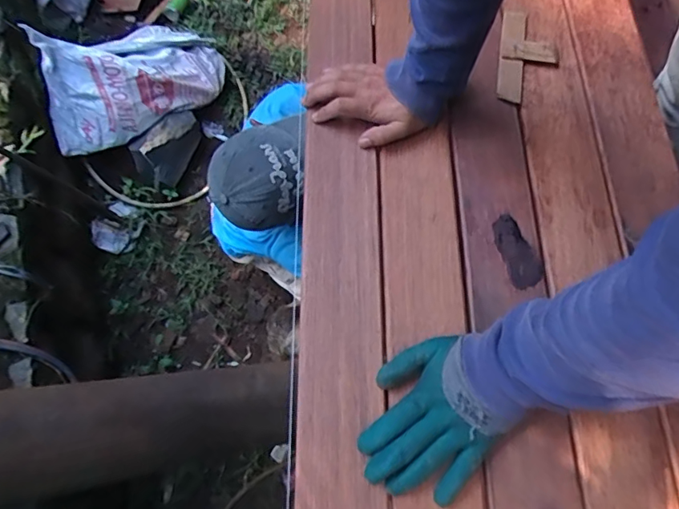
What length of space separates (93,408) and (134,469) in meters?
0.17

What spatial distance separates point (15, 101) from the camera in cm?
137.6

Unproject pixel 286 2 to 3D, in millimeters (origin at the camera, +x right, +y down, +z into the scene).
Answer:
(-222, -1054, 2080)

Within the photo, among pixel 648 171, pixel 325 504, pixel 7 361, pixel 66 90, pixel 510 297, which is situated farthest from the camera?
pixel 66 90

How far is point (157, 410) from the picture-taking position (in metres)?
1.08

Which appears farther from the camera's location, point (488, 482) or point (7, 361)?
point (7, 361)

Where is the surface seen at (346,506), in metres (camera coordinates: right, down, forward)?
(0.007, 0.238, 0.473)

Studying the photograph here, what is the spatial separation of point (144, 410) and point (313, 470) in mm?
714

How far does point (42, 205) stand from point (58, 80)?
459 mm

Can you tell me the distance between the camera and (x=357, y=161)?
61.0 centimetres

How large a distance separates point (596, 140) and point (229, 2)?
187.6 cm

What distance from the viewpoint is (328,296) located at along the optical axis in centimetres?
54.8

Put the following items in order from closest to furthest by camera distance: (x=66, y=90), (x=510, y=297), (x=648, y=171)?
(x=510, y=297), (x=648, y=171), (x=66, y=90)

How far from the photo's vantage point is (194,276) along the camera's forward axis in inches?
65.21

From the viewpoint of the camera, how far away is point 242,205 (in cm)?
79.8

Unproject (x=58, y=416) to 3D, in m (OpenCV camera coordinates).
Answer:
(-0.542, 0.313, 0.966)

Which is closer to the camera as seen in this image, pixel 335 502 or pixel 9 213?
pixel 335 502

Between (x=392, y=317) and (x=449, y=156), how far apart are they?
0.710 ft

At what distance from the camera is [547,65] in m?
0.66

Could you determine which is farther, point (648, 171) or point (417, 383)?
point (648, 171)

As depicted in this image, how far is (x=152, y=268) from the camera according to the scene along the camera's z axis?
1670 millimetres

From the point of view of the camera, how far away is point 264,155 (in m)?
0.77

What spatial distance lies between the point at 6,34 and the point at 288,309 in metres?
1.20
